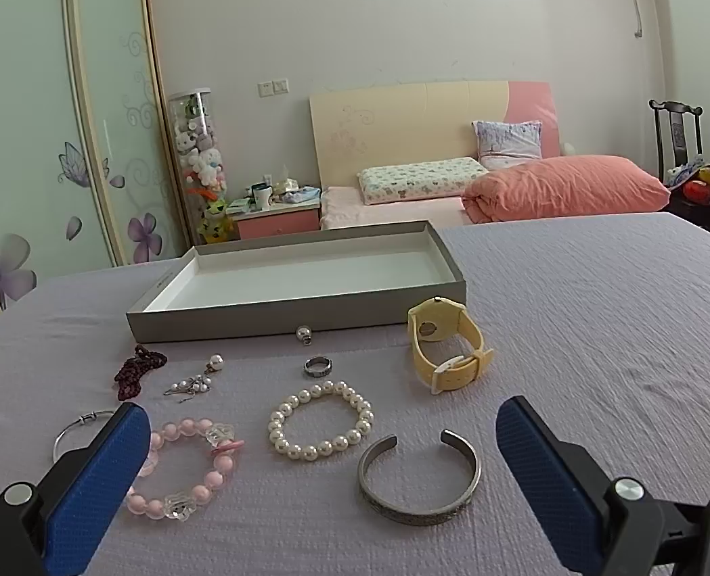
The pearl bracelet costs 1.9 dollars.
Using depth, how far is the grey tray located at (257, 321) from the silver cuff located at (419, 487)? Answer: around 0.7 feet
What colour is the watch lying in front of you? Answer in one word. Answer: Yellow
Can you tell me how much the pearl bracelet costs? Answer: The pearl bracelet costs 1.9 dollars.
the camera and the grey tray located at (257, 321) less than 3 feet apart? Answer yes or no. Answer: yes
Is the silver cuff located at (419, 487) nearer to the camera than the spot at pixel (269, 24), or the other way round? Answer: the silver cuff located at (419, 487)
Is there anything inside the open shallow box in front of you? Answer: No, it's empty.
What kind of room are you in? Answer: A bedroom
